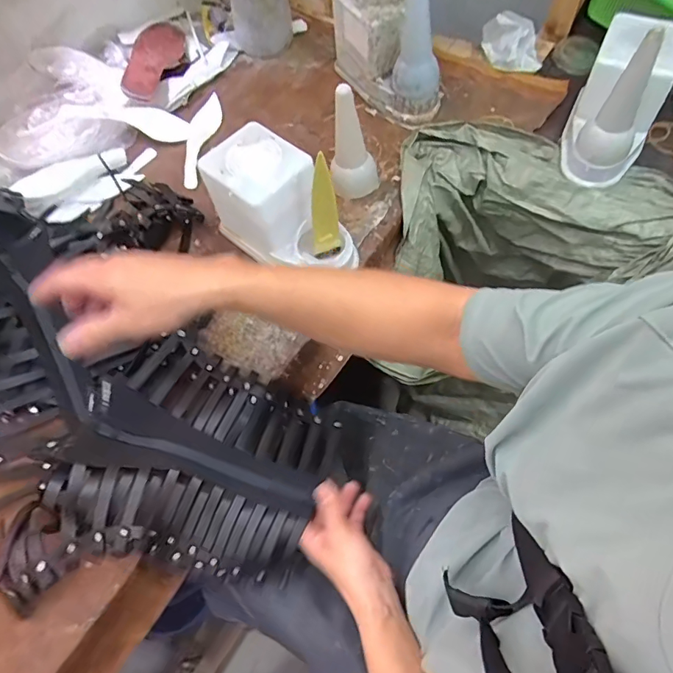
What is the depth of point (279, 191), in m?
0.526
